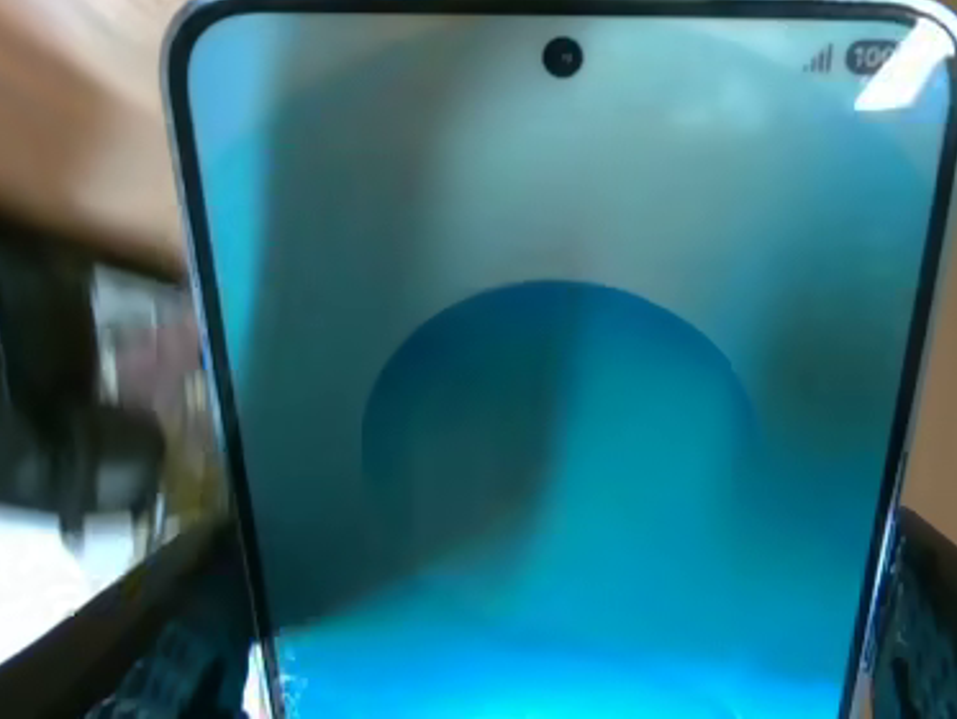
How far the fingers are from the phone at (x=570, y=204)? I estimate 44 mm.
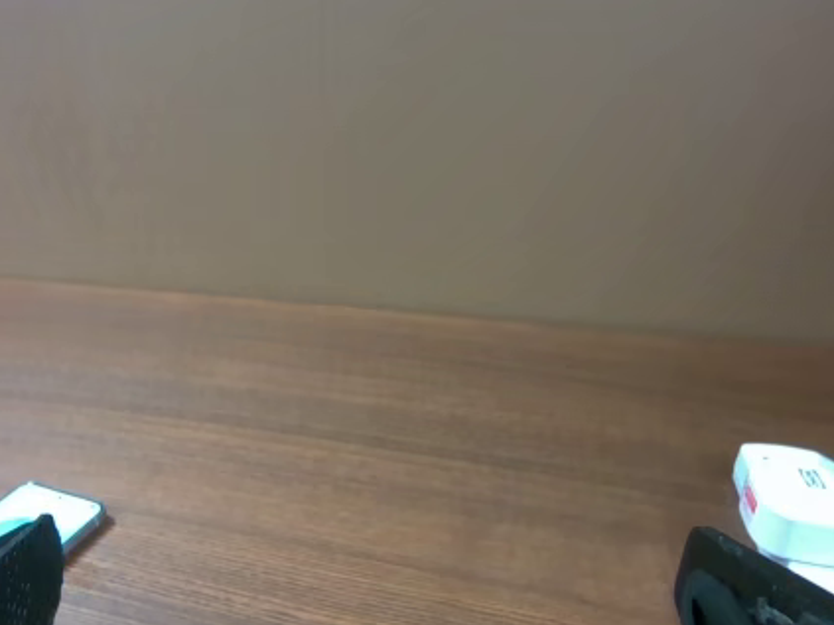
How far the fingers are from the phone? I estimate 360 mm.
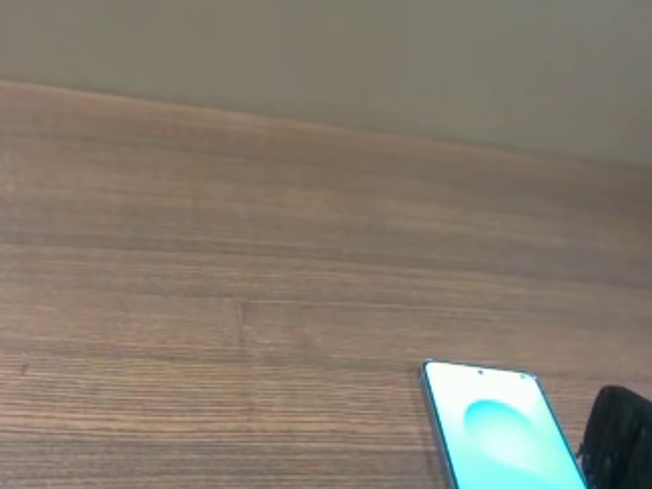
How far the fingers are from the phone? I estimate 261 mm.
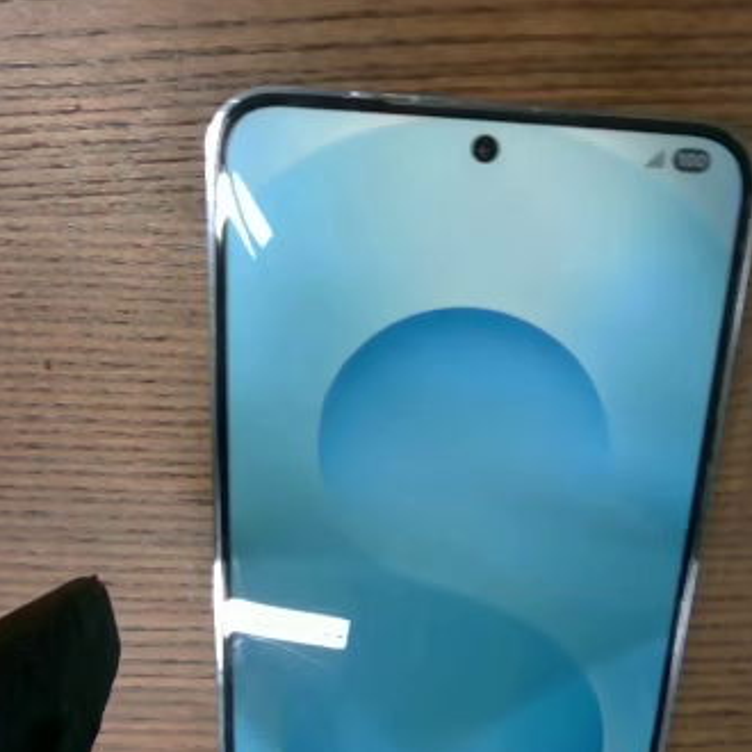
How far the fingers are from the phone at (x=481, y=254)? I estimate 47 mm.
